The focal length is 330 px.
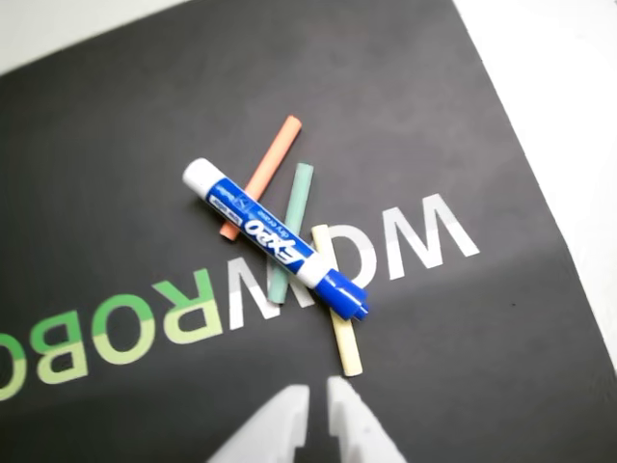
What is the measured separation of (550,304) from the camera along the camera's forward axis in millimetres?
180

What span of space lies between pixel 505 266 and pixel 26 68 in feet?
1.092

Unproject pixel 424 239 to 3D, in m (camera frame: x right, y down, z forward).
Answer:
(0.067, 0.002, 0.190)

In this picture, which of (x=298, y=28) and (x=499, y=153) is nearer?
(x=499, y=153)

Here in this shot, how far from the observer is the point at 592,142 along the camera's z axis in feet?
0.623

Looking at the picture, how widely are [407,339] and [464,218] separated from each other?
7.5cm

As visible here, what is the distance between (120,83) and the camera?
0.219 meters

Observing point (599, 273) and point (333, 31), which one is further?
point (333, 31)

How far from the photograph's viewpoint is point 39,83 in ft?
0.735

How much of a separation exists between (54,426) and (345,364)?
0.175m

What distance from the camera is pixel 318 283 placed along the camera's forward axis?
0.549 feet

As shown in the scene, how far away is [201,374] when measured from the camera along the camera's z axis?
0.191 metres

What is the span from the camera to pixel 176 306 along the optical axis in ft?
0.646

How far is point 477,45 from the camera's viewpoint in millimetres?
202

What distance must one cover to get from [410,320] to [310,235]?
0.073m

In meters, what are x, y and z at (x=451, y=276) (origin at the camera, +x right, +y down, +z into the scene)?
(0.080, 0.022, 0.186)

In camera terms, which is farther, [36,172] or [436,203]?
[36,172]

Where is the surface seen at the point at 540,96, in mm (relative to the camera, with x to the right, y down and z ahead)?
(137, -81, 196)

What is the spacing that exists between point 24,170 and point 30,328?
10.1 centimetres

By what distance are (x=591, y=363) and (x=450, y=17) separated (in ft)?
0.699

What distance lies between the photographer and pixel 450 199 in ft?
0.628
